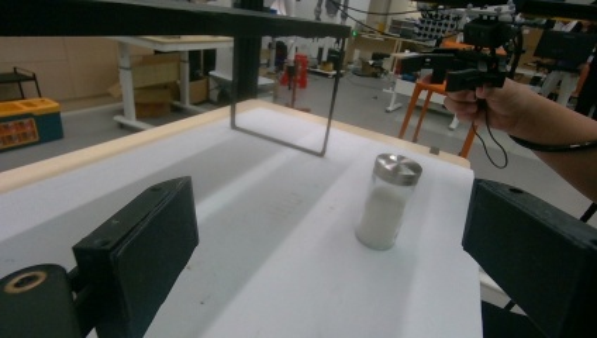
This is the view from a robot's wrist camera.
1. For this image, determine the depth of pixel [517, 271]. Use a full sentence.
The camera is separated from pixel [517, 271] by 3.2 inches.
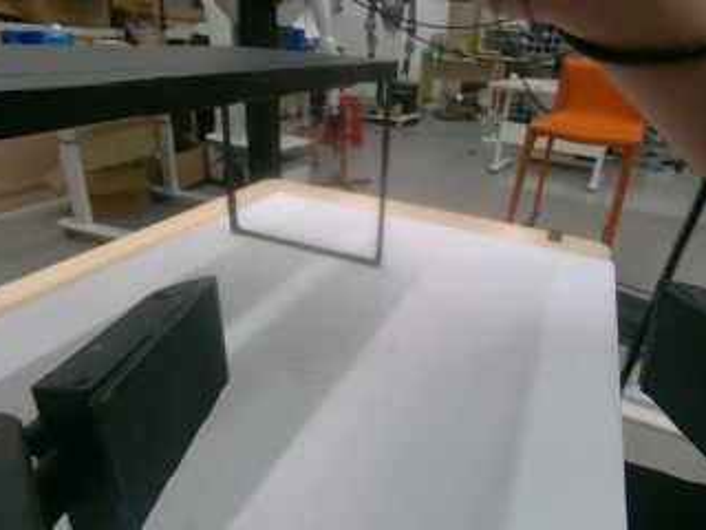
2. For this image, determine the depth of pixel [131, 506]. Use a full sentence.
The camera is separated from pixel [131, 506] by 2.6 inches.
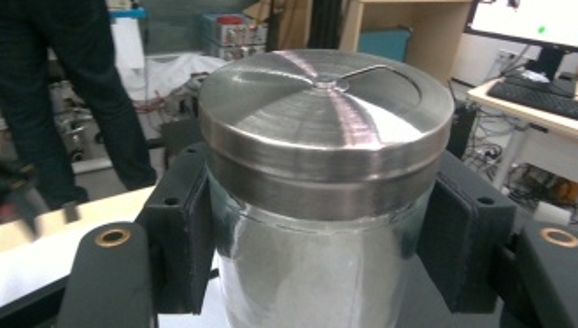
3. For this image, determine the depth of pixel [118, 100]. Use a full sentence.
The camera is separated from pixel [118, 100] by 51.0 inches.
